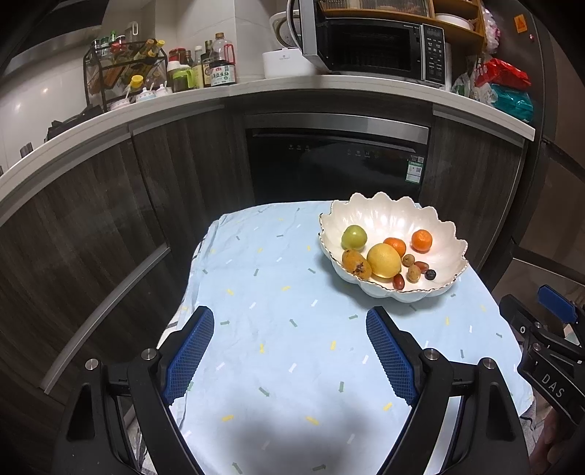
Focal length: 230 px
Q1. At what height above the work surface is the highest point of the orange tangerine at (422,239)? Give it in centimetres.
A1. 4.7 centimeters.

